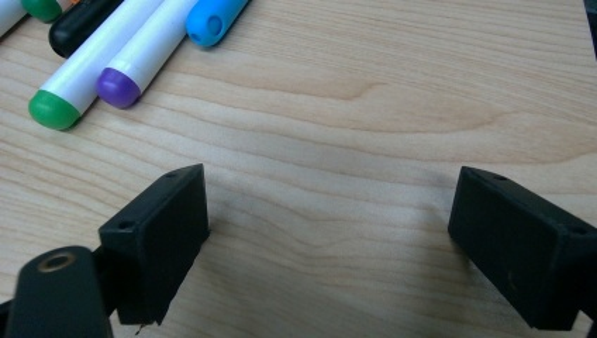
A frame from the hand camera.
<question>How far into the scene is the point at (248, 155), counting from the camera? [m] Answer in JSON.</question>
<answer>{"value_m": 0.116}</answer>
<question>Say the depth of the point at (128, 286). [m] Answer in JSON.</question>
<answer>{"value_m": 0.062}</answer>
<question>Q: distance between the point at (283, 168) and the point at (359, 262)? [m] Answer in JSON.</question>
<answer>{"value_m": 0.042}</answer>
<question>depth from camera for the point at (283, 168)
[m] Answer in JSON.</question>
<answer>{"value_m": 0.114}</answer>
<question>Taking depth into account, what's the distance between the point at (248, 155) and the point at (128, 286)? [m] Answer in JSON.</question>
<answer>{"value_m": 0.064}</answer>
